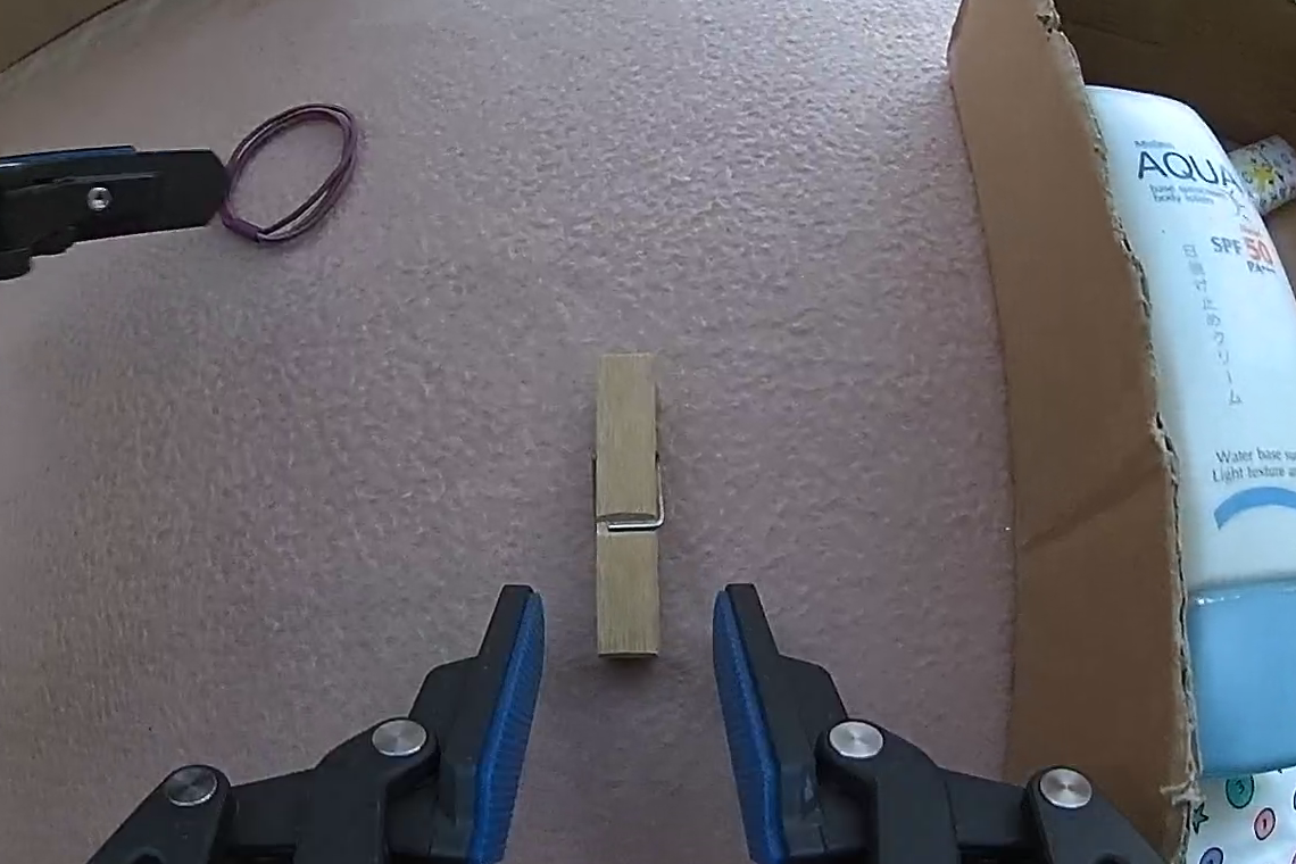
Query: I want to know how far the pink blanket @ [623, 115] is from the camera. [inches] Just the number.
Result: 7.1
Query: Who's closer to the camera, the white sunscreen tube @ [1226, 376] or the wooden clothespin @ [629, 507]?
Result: white sunscreen tube
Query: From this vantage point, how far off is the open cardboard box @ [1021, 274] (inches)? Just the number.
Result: 5.3
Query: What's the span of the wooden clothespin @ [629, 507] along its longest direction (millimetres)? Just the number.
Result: 62
